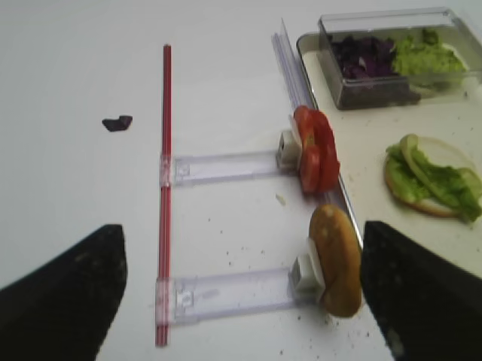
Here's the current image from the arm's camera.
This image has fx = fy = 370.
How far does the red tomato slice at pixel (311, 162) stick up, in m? 0.056
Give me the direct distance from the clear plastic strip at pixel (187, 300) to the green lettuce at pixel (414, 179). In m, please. 0.253
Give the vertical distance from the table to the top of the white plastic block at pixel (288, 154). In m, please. 0.046
